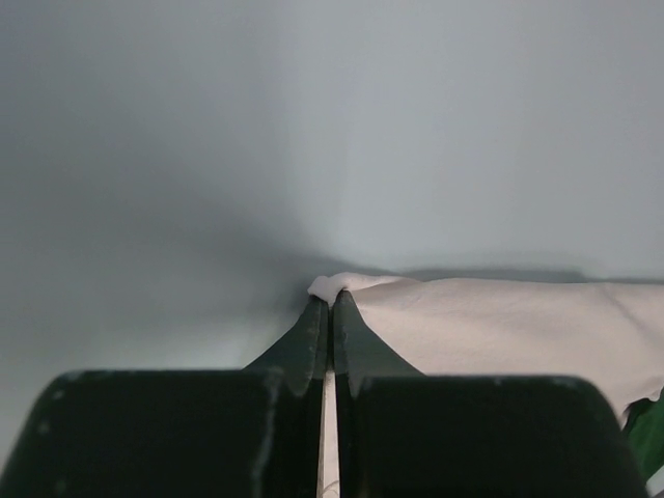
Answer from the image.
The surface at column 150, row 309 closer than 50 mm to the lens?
no
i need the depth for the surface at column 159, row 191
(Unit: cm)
around 10.9 cm
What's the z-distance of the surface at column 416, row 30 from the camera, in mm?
around 125 mm
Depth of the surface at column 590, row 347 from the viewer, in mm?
around 264 mm
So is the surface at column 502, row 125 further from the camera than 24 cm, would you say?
no
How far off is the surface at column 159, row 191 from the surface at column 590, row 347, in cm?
around 27.7 cm
